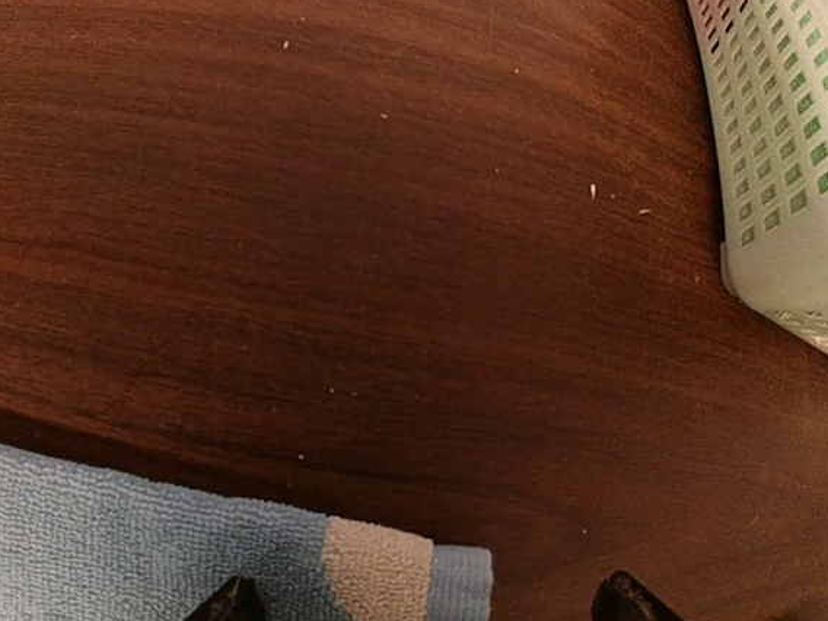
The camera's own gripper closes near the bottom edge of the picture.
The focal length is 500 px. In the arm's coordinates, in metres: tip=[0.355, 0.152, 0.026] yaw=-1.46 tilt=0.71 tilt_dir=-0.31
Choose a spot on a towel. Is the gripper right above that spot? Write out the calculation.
Towel: pixel (80, 563)
Going straight down, the gripper lands at: (416, 594)
Gap right in the image: about -0.075 m
Gap up in the image: about 0.006 m
Image right, in the arm's axes = (cos(yaw), sin(yaw)) = (cos(-1.46), sin(-1.46)) = (0.111, -0.994)
Image up, in the arm's axes = (-sin(yaw), cos(yaw)) = (0.994, 0.111)
Move = gap right * image right + gap up * image up = -0.075 * (0.111, -0.994) + 0.006 * (0.994, 0.111) = (-0.002, 0.075) m
Goal = tip + move = (0.355, 0.152) + (-0.002, 0.075) = (0.353, 0.227) m
Length of the move = sqrt((-0.002)^2 + 0.075^2) = 0.075 m
Lined up (within 0.02 m)? 0.075 >= 0.02, so no
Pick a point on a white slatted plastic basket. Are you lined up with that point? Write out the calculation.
White slatted plastic basket: pixel (792, 60)
Going straight down, the gripper lands at: (416, 594)
Gap right in the image: about 0.122 m
Gap up in the image: about 0.153 m
Image right, in the arm's axes = (cos(yaw), sin(yaw)) = (cos(-1.46), sin(-1.46)) = (0.111, -0.994)
Image up, in the arm's axes = (-sin(yaw), cos(yaw)) = (0.994, 0.111)
Move = gap right * image right + gap up * image up = 0.122 * (0.111, -0.994) + 0.153 * (0.994, 0.111) = (0.166, -0.104) m
Goal = tip + move = (0.355, 0.152) + (0.166, -0.104) = (0.521, 0.048) m
Length of the move = sqrt(0.166^2 + (-0.104)^2) = 0.196 m
Lined up (within 0.02 m)? 0.196 >= 0.02, so no
